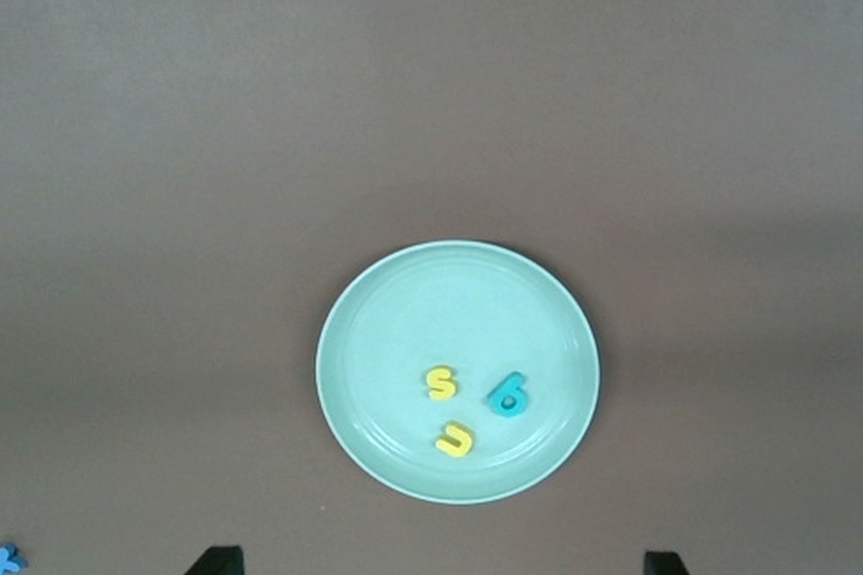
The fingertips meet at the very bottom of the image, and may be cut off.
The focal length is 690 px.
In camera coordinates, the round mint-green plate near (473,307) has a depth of 0.482m.
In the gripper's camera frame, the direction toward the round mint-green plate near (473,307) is up.
